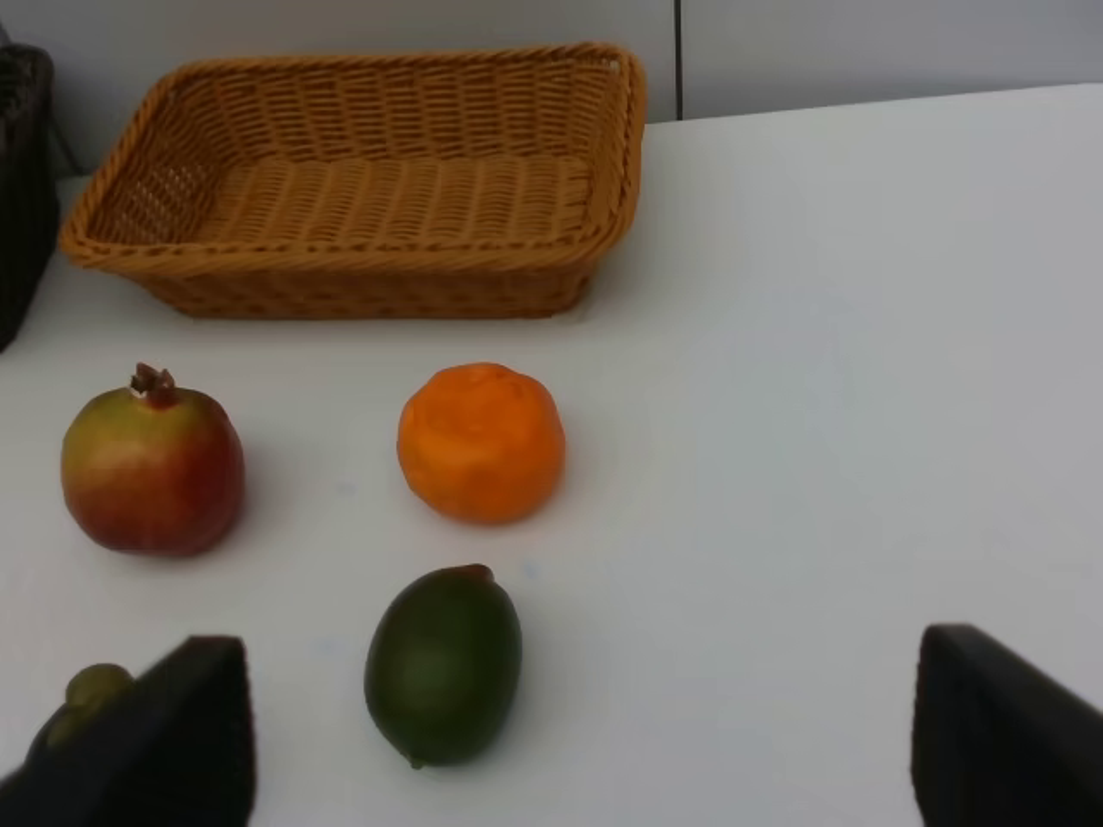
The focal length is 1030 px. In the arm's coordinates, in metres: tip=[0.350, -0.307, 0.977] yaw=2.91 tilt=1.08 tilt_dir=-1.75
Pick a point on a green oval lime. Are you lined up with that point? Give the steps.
Green oval lime: pixel (445, 665)
Spot straight below the gripper: below the picture
Error right in the picture ≈ -0.064 m
Error up in the picture ≈ 0.111 m
Picture right, in the arm's axes = (cos(yaw), sin(yaw)) = (cos(2.91), sin(2.91)) = (-0.973, 0.230)
Picture up, in the arm's axes = (-sin(yaw), cos(yaw)) = (-0.230, -0.973)
Move = error right × picture right + error up × picture up = -0.064 × (-0.973, 0.230) + 0.111 × (-0.230, -0.973) = (0.037, -0.123) m
New position = tip + move = (0.350, -0.307) + (0.037, -0.123) = (0.387, -0.430) m
Distance to move = √(0.037² + (-0.123)²) = 0.128 m
Lined up (within 0.02 m)? 0.128 ≥ 0.02, so no
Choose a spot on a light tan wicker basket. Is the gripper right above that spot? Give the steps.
Light tan wicker basket: pixel (362, 285)
Spot straight below the gripper: below the picture
Error right in the picture ≈ -0.125 m
Error up in the picture ≈ 0.338 m
Picture right, in the arm's axes = (cos(yaw), sin(yaw)) = (cos(2.91), sin(2.91)) = (-0.973, 0.230)
Picture up, in the arm's axes = (-sin(yaw), cos(yaw)) = (-0.230, -0.973)
Move = error right × picture right + error up × picture up = -0.125 × (-0.973, 0.230) + 0.338 × (-0.230, -0.973) = (0.044, -0.358) m
New position = tip + move = (0.350, -0.307) + (0.044, -0.358) = (0.394, -0.665) m
Distance to move = √(0.044² + (-0.358)²) = 0.361 m
Lined up (within 0.02 m)? 0.361 ≥ 0.02, so no
